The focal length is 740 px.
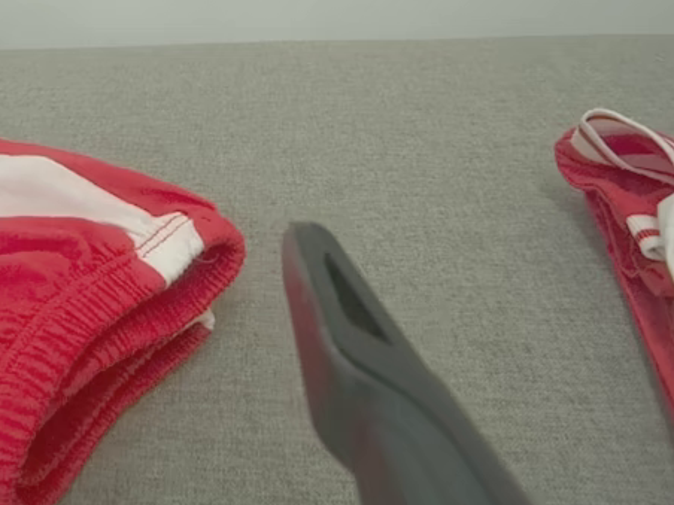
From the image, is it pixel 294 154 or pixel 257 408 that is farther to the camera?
pixel 294 154

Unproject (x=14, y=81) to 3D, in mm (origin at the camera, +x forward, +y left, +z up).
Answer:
(376, 178, 96)

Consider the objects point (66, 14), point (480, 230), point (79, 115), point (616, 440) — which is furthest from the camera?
point (66, 14)

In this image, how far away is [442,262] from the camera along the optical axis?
275 mm

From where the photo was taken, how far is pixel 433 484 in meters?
0.07

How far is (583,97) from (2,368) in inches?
12.63

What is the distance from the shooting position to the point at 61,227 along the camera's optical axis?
202 millimetres

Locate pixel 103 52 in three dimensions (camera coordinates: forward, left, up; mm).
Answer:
(414, 138, 120)

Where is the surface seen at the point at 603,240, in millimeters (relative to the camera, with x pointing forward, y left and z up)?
(293, -94, 5)

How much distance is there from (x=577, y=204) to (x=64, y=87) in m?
0.25

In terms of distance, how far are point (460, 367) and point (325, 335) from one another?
0.508 feet

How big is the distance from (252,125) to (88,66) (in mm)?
125

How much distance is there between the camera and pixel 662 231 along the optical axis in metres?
0.25

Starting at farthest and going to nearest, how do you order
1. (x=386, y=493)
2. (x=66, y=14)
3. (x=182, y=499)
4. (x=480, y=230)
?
1. (x=66, y=14)
2. (x=480, y=230)
3. (x=182, y=499)
4. (x=386, y=493)

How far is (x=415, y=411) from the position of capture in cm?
8.2

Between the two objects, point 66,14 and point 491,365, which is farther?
point 66,14

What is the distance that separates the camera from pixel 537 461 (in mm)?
218

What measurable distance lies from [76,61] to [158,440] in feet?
0.90

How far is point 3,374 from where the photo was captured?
0.16 m

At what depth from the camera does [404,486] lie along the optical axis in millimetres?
76

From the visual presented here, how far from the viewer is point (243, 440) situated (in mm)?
211

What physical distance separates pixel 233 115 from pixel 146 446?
191mm

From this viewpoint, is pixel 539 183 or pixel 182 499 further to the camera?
pixel 539 183
